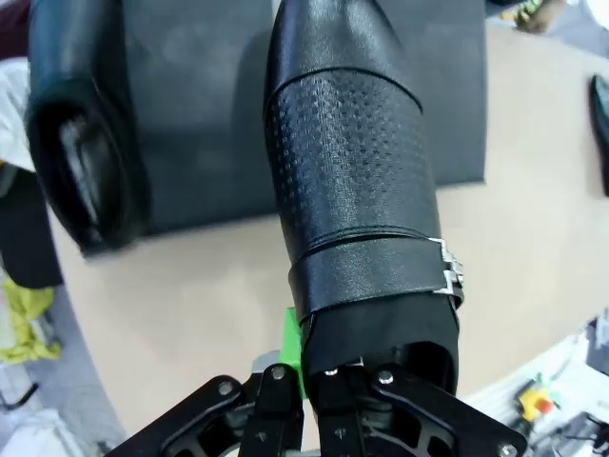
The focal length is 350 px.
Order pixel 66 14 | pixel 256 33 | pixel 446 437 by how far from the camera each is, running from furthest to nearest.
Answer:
pixel 256 33
pixel 66 14
pixel 446 437

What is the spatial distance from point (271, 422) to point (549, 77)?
683 mm

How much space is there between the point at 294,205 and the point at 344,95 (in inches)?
1.89

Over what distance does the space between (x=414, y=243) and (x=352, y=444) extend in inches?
2.76

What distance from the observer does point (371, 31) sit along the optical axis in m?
0.14

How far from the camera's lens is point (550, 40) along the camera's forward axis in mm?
470

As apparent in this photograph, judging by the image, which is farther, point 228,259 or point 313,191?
point 228,259

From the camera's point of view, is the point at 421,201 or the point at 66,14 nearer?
the point at 421,201

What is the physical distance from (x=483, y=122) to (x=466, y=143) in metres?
0.04

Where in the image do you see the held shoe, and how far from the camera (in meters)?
(353, 190), 0.122 meters

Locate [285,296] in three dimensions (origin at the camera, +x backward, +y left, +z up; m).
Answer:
(-0.401, 0.025, -0.073)

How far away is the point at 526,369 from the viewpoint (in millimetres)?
718

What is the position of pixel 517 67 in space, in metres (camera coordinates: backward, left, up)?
(-0.451, -0.347, 0.275)

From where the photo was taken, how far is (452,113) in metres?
0.34

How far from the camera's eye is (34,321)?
39.13 inches

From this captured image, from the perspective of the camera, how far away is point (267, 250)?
1.278 feet

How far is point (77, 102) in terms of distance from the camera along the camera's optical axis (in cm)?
16.4

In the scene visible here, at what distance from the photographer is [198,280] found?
1.227ft
